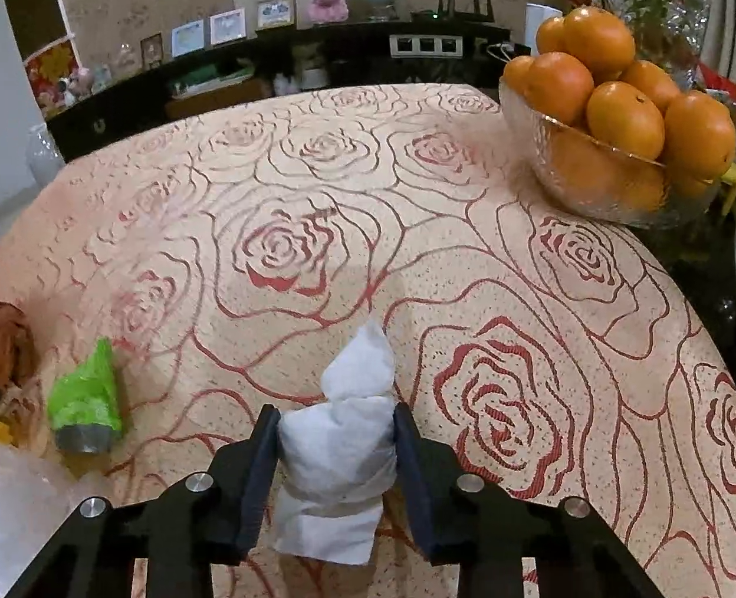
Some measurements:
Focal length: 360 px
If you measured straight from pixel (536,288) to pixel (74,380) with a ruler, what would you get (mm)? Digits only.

232

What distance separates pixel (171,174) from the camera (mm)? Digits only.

295

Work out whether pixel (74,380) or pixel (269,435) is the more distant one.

pixel (74,380)

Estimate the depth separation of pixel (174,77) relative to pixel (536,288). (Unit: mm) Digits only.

801

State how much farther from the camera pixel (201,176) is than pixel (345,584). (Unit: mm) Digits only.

192

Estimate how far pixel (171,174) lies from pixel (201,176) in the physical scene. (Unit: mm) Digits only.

44

